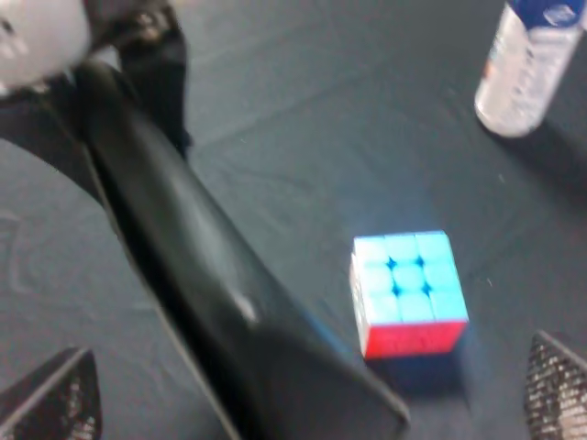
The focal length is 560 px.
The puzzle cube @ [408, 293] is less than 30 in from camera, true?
yes
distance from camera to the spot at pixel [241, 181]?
16.1 in
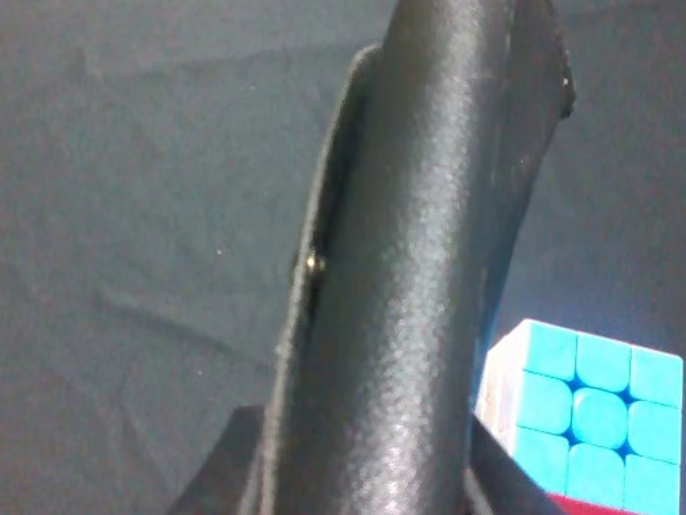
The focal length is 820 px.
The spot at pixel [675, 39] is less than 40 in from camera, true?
yes
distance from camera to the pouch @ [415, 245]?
3.6 in
